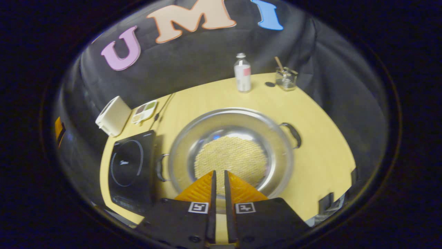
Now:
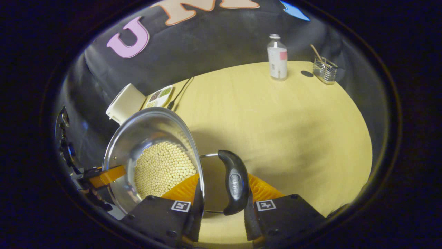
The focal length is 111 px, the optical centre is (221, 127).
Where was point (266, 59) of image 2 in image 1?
[234, 75]
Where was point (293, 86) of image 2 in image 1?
[257, 96]
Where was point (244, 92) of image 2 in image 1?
[216, 104]
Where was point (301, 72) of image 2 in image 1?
[265, 83]
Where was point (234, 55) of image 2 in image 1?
[209, 73]
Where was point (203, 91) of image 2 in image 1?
[183, 104]
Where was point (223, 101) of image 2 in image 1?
[199, 112]
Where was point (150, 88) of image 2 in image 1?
[136, 101]
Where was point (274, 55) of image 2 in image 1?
[239, 72]
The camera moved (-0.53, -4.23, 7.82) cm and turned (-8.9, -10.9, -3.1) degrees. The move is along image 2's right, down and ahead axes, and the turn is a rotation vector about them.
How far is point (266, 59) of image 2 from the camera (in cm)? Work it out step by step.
Same point in image 1: (234, 75)
Lens distortion: too large to triangulate
Depth by eye ≈ 40.2 cm
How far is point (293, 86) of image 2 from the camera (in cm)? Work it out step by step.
Same point in image 1: (257, 96)
Lens distortion: too large to triangulate
Depth by eye ≈ 29.1 cm
